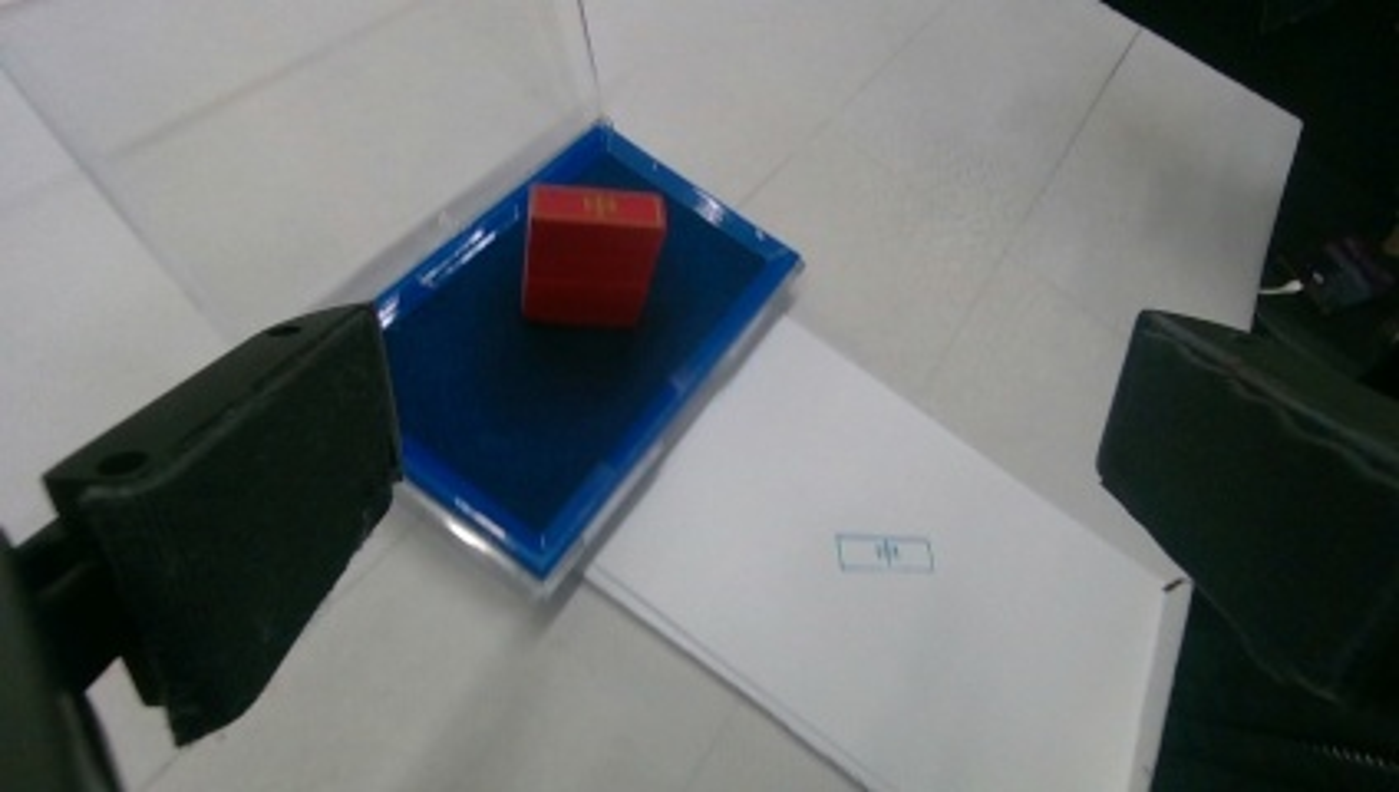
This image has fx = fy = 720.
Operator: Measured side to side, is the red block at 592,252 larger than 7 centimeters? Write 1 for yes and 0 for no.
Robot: 0
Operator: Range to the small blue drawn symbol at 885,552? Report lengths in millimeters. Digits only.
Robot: 206
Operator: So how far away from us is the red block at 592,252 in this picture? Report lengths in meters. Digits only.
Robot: 0.175
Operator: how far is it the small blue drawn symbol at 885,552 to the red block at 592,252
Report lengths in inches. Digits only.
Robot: 4.6
